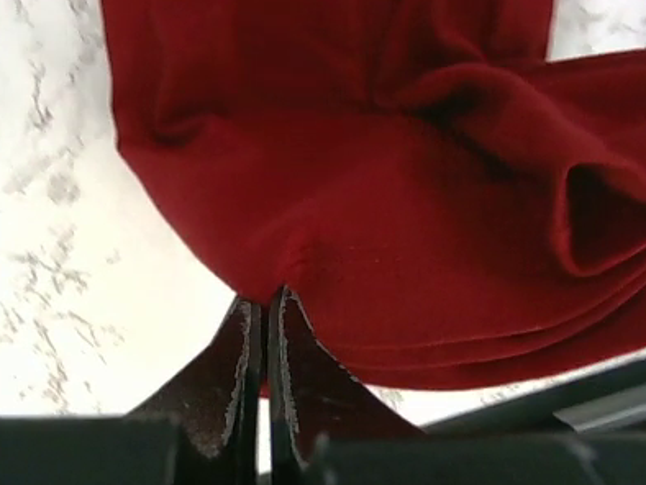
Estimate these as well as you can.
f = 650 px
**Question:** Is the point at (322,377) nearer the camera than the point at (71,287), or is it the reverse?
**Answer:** The point at (322,377)

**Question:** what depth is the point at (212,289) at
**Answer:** About 30.2 cm

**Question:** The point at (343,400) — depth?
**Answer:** About 8.7 cm

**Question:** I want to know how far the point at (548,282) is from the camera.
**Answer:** About 19.8 cm

